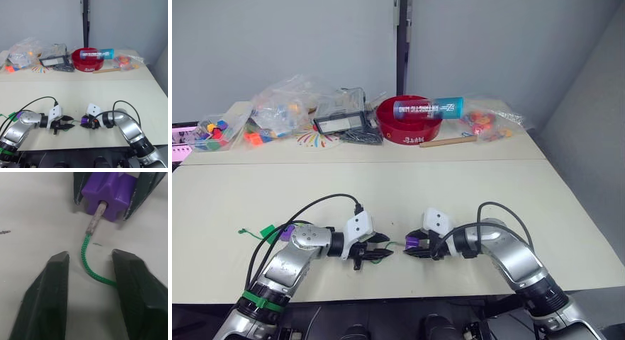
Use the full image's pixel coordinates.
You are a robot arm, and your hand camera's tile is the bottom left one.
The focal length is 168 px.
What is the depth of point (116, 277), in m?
0.084
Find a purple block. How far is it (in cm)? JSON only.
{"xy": [110, 192], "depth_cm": 9.9}
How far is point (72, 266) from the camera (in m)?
0.099
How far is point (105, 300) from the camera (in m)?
0.089
